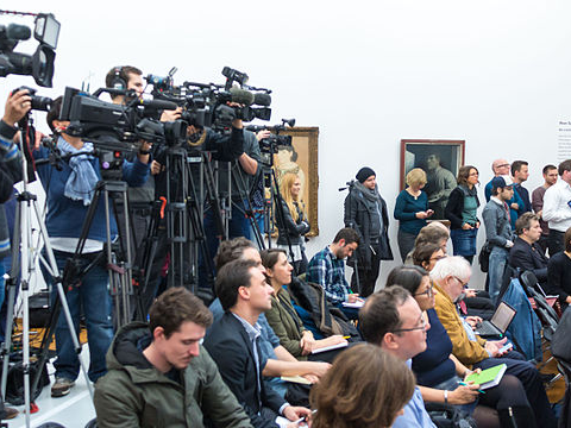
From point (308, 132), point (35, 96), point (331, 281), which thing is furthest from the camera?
point (308, 132)

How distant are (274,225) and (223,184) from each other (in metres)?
1.98

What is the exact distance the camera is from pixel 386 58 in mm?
7317

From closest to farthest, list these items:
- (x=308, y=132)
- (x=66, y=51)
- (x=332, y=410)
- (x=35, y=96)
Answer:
(x=332, y=410) → (x=35, y=96) → (x=66, y=51) → (x=308, y=132)

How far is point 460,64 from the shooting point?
761 cm

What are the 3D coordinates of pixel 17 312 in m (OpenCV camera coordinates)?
(-1.81, 0.66, 3.98)

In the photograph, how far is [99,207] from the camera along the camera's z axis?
130 inches

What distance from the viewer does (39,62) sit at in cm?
228

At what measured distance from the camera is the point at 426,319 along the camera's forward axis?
8.96 feet

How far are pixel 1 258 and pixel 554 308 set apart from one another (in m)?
4.03

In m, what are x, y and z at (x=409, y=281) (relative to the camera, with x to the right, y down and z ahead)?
(0.62, 0.34, 2.95)

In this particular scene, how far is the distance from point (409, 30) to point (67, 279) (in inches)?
230

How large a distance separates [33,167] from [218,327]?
122 centimetres

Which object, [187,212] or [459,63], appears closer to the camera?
[187,212]

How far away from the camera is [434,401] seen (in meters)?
2.72

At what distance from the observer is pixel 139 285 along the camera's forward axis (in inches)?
124

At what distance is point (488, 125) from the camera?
773 cm

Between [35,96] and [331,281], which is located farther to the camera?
[331,281]

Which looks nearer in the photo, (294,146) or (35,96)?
(35,96)

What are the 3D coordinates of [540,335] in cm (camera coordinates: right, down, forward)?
(180, 86, 413)

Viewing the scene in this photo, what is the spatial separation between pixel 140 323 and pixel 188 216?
1290mm

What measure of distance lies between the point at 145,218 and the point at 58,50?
2522mm

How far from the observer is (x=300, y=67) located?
693 cm
